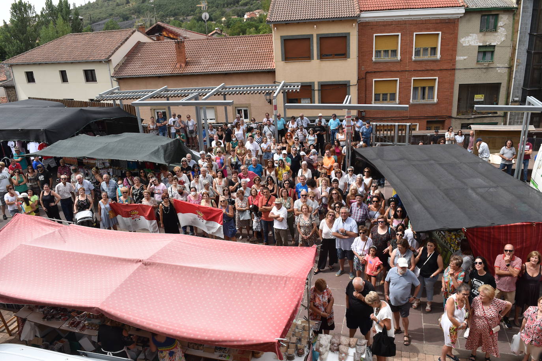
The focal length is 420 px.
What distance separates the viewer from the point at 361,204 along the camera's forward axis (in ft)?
31.4

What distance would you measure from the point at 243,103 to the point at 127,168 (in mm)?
14504

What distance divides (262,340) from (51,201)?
374 inches

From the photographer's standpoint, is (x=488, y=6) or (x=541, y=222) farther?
(x=488, y=6)

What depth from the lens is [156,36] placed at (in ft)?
132

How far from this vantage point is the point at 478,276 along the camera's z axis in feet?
23.0

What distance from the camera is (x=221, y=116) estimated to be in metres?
28.7

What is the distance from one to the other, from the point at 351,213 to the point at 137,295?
526cm

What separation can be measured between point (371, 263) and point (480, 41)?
22.6 metres

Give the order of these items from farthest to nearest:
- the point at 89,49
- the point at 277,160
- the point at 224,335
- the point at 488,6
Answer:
the point at 89,49, the point at 488,6, the point at 277,160, the point at 224,335

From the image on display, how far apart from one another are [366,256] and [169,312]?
404 cm

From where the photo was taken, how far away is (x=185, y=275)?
6.42 metres

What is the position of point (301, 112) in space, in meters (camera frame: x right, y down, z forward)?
(1.95, -4.39, 27.27)

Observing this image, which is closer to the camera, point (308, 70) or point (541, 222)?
point (541, 222)

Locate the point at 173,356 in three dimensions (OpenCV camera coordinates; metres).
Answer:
(-1.49, 2.70, 6.47)

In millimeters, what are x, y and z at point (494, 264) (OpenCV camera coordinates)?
(3962, 1493, 7492)

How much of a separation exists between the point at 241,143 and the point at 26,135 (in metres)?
8.87

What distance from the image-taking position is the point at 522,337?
20.8ft

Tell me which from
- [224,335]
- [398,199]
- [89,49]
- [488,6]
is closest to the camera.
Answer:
[224,335]

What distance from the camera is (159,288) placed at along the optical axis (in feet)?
20.6

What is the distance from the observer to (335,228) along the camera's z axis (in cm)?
907

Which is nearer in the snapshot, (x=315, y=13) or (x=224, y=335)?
(x=224, y=335)

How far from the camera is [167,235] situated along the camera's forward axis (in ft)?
25.6
